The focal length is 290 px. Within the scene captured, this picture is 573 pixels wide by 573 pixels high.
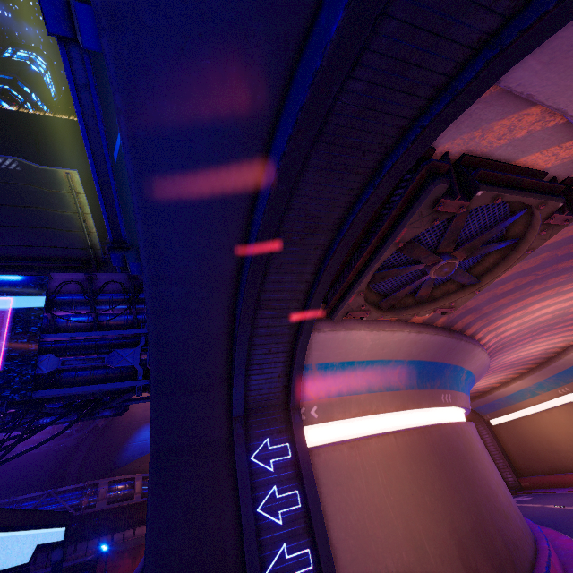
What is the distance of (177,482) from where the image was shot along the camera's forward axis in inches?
343

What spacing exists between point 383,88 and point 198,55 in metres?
2.67

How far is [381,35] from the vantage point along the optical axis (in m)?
3.50

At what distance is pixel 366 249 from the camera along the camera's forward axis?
24.6 ft

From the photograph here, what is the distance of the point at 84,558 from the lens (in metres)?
20.6

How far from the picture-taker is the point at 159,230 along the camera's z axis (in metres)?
6.68

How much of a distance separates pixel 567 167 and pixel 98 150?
36.6 ft

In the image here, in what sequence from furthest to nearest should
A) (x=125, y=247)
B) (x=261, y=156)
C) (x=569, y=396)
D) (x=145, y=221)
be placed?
(x=569, y=396) → (x=125, y=247) → (x=145, y=221) → (x=261, y=156)

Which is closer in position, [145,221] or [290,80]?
[290,80]

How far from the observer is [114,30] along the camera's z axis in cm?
357

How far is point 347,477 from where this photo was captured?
10.7 meters

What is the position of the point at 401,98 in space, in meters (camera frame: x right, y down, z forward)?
(1.76, -2.89, 4.39)

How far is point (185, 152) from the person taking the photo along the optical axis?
5.31 meters

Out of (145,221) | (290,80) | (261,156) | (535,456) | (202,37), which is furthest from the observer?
(535,456)

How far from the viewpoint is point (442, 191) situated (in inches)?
233

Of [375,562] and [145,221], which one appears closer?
[145,221]

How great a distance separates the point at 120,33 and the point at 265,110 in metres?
2.14

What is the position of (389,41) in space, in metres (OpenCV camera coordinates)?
(1.28, -3.06, 3.58)

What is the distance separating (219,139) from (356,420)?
12089 mm

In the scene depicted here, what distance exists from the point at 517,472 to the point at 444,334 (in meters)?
40.5

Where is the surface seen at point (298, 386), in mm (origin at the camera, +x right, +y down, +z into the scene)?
(445, 3678, 10555)

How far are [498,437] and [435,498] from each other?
130ft

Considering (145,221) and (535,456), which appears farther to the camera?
(535,456)
